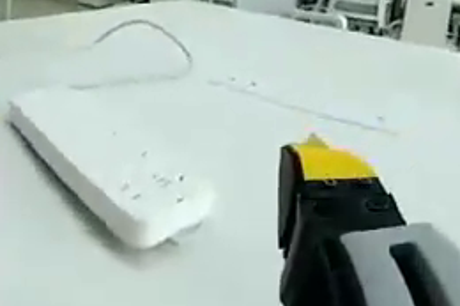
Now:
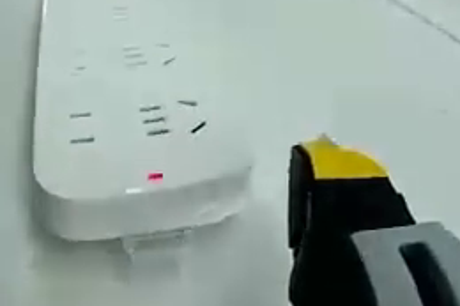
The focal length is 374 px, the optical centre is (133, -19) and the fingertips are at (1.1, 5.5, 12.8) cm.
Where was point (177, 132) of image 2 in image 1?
[174, 181]
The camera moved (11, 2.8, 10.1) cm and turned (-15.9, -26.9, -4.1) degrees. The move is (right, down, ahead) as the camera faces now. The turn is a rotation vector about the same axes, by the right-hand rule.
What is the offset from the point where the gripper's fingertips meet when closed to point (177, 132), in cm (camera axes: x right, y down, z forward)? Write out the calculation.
In image 1: (174, 181)
Lens distortion: noticeable, but triangulation still works here
Without the rotation = (174, 181) rotated by (15.9, 26.9, 4.1) degrees = (348, 91)
Parallax in x = 348 - 177 = 171 px
Pixels from centre = 348 - 133 = 215 px
Depth = (focal length · move right - pixels from centre · move ahead) / parallax = (374 · 11 - 215 · 10.1) / 171 = (4114 - 2171.5) / 171 = 1942.5 / 171 = 11.4 cm
Right of the camera ≈ 1.4 cm
Down from the camera ≈ 4.9 cm
Offset = (right, down, depth) - fingertips = (1.4, 4.9, 11.4) - (1.1, 5.5, 12.8) = (0.3, -0.6, -1.4) cm
If I closed now, would that point be between the fingertips? yes
